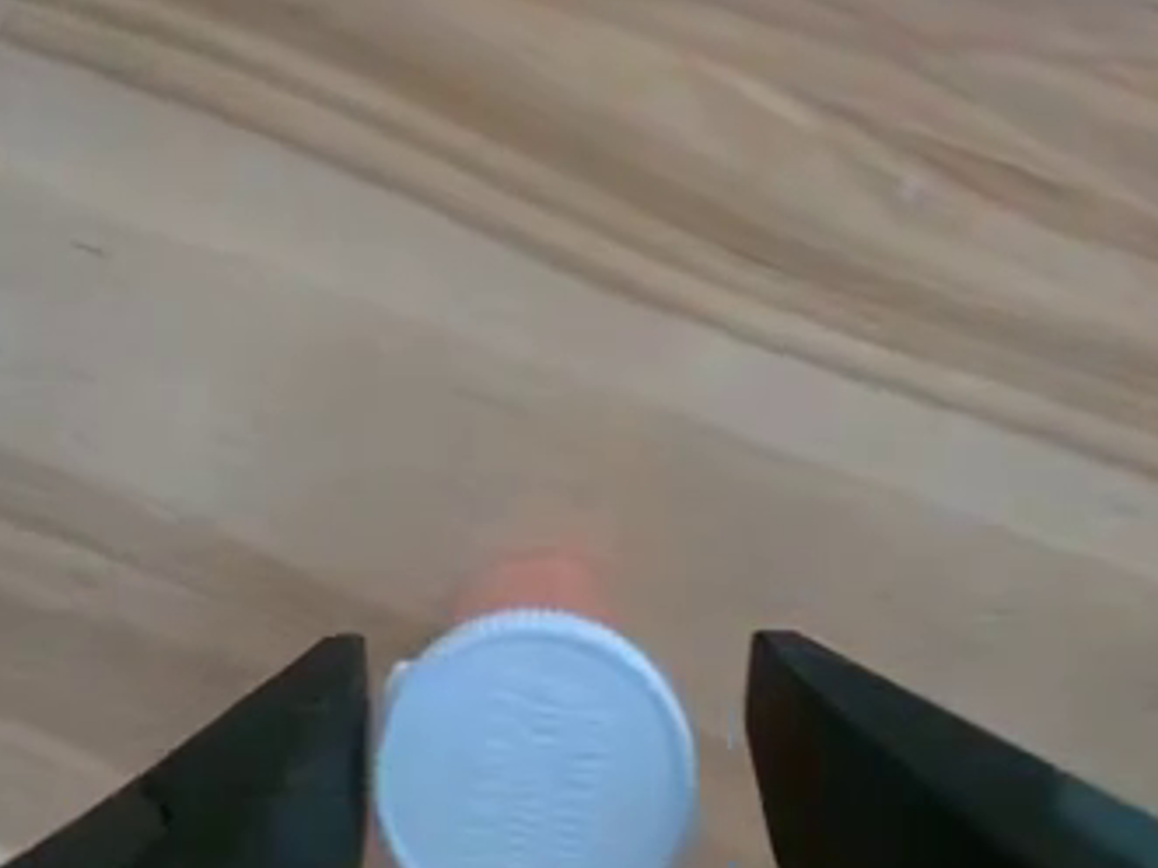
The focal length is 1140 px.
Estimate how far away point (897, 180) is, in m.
0.15
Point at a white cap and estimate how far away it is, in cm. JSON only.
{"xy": [537, 768], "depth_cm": 8.9}
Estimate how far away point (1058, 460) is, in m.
0.15
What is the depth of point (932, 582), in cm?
15.1
